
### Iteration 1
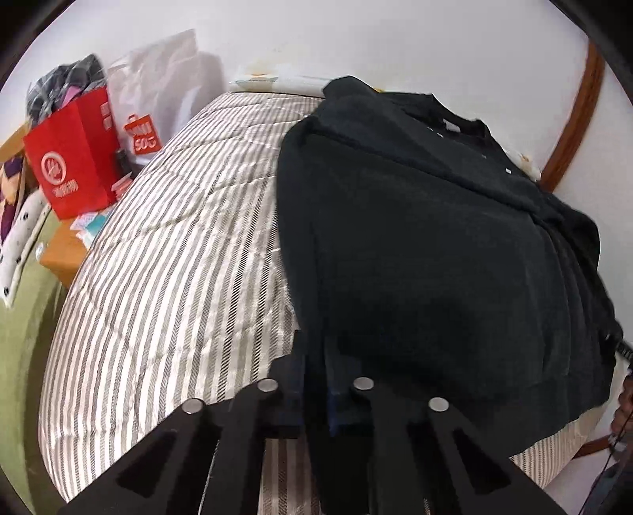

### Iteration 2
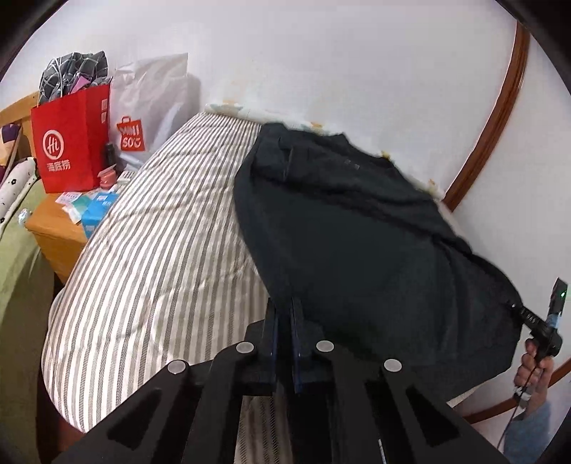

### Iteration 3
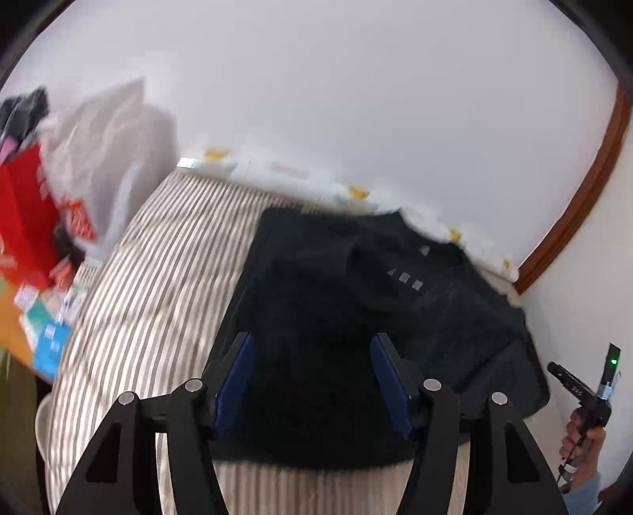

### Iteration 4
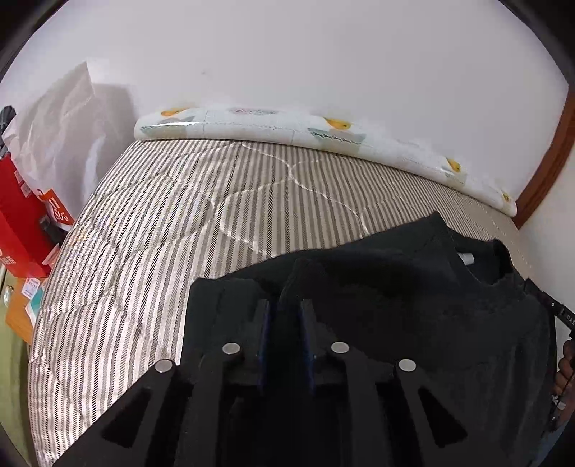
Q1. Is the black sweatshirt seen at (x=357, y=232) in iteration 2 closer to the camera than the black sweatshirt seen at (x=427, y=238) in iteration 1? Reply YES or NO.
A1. NO

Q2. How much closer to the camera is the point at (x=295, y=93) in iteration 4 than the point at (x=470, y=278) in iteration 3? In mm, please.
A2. 138 millimetres

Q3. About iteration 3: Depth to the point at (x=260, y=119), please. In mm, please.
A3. 324 millimetres

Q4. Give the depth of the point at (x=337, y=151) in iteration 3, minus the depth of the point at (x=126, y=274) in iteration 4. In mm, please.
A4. 221 millimetres

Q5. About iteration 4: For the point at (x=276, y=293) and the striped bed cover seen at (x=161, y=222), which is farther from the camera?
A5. The striped bed cover seen at (x=161, y=222)

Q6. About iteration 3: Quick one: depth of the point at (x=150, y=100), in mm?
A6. 263 millimetres

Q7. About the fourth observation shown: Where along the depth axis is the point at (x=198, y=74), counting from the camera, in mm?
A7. 233 millimetres

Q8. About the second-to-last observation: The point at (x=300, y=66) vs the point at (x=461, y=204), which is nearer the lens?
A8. The point at (x=300, y=66)

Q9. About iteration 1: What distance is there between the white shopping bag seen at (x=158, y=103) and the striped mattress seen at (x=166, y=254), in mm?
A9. 399 millimetres

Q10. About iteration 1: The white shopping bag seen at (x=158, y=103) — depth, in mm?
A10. 308 millimetres

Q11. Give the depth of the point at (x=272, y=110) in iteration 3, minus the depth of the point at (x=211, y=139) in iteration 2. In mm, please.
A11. -60 millimetres

